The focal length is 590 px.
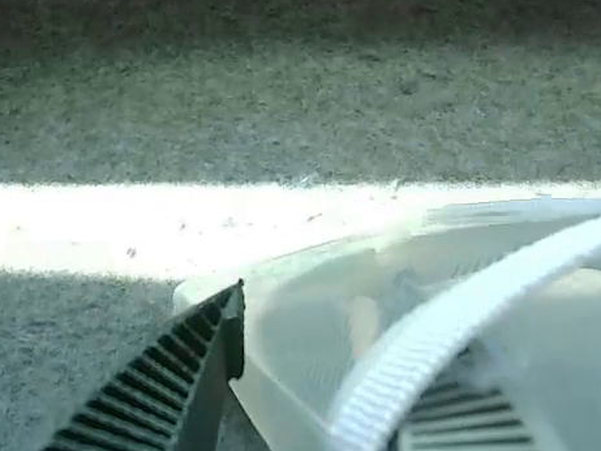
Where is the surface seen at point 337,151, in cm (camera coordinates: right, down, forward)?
(1.9, -3.9, 31.2)

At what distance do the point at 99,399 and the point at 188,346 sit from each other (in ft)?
0.077

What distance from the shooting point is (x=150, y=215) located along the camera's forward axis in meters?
0.288

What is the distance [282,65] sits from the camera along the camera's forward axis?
1.105ft

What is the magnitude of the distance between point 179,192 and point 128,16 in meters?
0.129

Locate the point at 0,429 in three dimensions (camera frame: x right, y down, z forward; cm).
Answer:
(-12.4, 8.4, 23.8)

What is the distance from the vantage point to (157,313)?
266 mm

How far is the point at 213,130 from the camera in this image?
1.028 ft

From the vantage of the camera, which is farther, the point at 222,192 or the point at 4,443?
the point at 222,192

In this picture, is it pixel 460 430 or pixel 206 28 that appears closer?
pixel 460 430

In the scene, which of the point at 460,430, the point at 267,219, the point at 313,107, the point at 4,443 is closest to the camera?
the point at 460,430

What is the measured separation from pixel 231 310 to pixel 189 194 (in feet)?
0.576

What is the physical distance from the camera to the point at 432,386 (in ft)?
0.303

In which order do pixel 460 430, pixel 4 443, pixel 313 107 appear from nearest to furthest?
pixel 460 430
pixel 4 443
pixel 313 107

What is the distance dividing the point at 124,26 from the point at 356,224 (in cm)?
18.5

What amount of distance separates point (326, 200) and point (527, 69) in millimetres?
147

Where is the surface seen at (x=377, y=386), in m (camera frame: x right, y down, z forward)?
(0.012, 0.024, 0.091)

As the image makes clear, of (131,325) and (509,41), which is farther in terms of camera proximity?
(509,41)

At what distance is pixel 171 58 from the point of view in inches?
13.18

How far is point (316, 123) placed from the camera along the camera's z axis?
32.0cm

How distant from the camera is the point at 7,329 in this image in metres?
0.258

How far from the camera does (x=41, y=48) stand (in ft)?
1.090

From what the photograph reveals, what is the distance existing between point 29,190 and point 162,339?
0.697 ft
